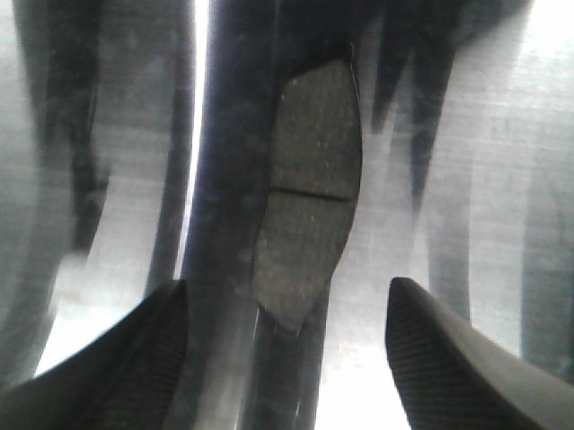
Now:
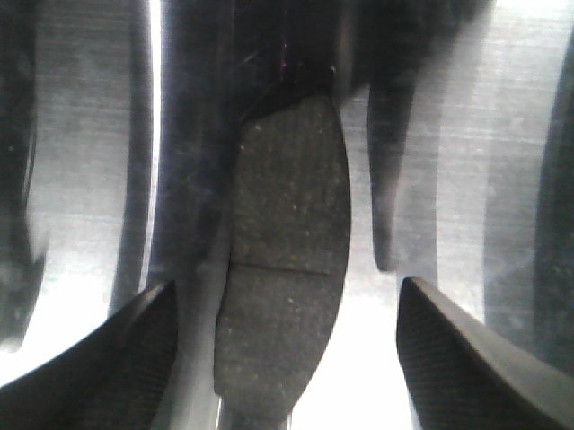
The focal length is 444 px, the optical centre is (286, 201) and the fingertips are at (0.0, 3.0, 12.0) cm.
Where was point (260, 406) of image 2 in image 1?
[285, 306]
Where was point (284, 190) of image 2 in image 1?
[311, 130]
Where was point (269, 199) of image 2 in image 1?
[300, 137]
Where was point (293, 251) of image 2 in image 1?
[316, 178]
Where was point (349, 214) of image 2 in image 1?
[361, 150]
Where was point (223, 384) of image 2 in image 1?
[257, 287]
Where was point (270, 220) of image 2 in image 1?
[300, 153]
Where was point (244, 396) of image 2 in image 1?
[273, 297]
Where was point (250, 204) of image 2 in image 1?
[285, 140]
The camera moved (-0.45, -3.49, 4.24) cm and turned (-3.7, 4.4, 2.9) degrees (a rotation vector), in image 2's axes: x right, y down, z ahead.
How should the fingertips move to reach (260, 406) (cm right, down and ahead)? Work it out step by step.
Match in image 1: (285, 306)
Lens distortion: small
Without the rotation = (285, 306) rotated by (3.7, -4.4, -2.9) degrees = (256, 277)
Disparity in y = 277 - 406 = -129 px
Pixels from centre = 277 - 201 = 76 px
Depth = (focal length * move down - pixels from centre * move ahead) / disparity = (444 * (-3.49) - 76 * 4.24) / (-129) = (-1549.56 - 322.24) / (-129) = -1871.8 / (-129) = 14.5 cm
Right of the camera = (x - centre x) * depth / focal length = (260 - 286) * 14.5 / 444 = -0.8 cm
Down from the camera = (y - centre y) * depth / focal length = (406 - 201) * 14.5 / 444 = 6.7 cm
From the fingertips = (right, down, depth) - fingertips = (-0.8, 6.7, 14.5) - (0.0, 3.0, 12.0) = (-0.8, 3.7, 2.5) cm
Would closing now pinch that exact spot? no
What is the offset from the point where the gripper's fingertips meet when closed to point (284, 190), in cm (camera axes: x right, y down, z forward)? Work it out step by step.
Match in image 1: (311, 130)
Lens distortion: small
Without the rotation = (311, 130) rotated by (3.7, -4.4, -2.9) degrees = (273, 100)
Disparity in y = 100 - 190 = -90 px
Pixels from centre = 100 - 201 = -101 px
Depth = (focal length * move down - pixels from centre * move ahead) / disparity = (444 * (-3.49) - (-101) * 4.24) / (-90) = (-1549.56 - (-428.24)) / (-90) = -1121.32 / (-90) = 12.5 cm
Right of the camera = (x - centre x) * depth / focal length = (284 - 286) * 12.5 / 444 = -0.1 cm
Down from the camera = (y - centre y) * depth / focal length = (190 - 201) * 12.5 / 444 = -0.3 cm
From the fingertips = (right, down, depth) - fingertips = (-0.1, -0.3, 12.5) - (0.0, 3.0, 12.0) = (-0.1, -3.3, 0.5) cm
Would closing now pinch that exact spot? no
